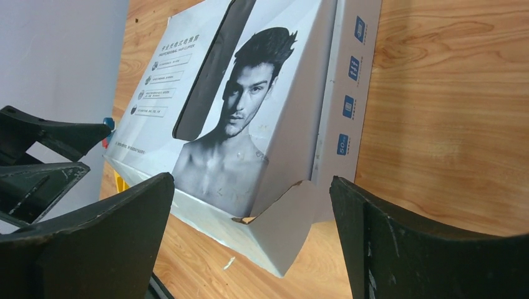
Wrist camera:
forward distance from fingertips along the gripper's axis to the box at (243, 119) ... 5 centimetres.
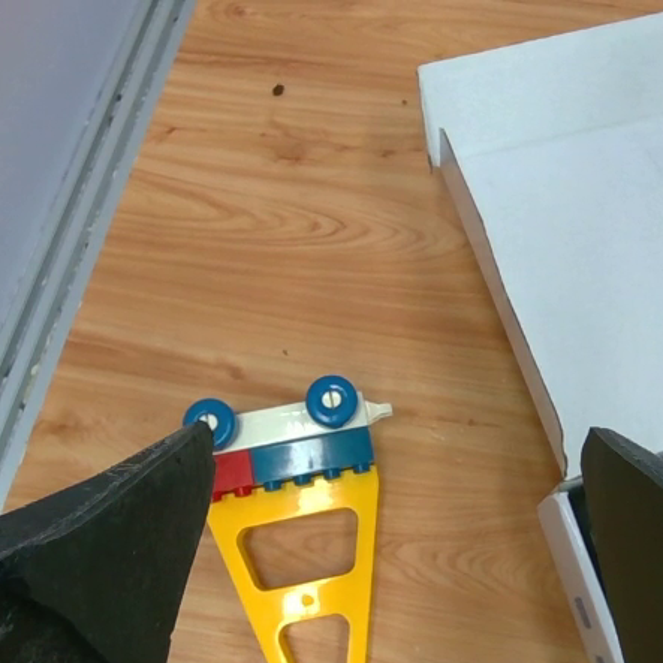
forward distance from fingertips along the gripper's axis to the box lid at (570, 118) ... 29 centimetres.
